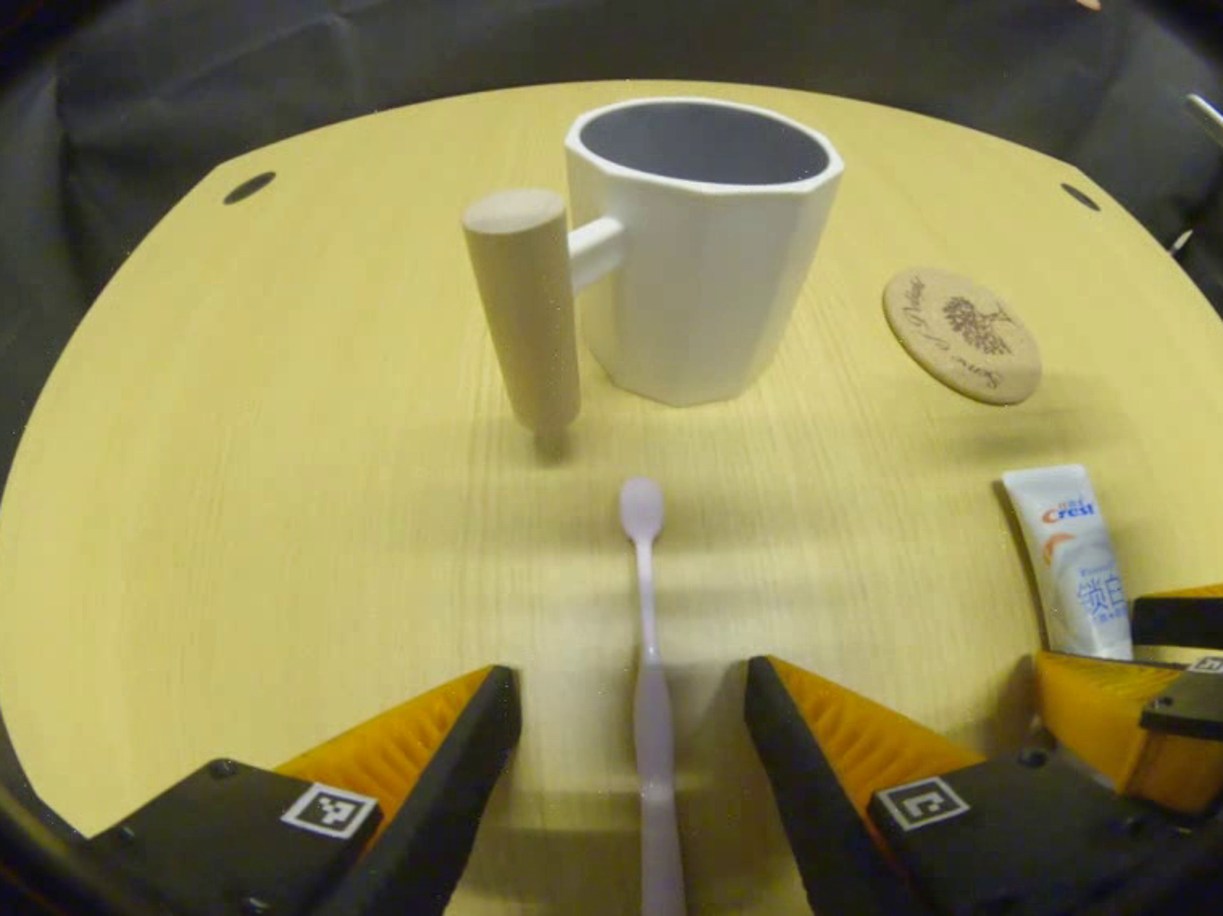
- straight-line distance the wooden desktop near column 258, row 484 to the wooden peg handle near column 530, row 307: 6.7 inches
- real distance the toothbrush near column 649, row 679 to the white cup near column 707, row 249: 5.8 inches
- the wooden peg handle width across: 0.9 inches
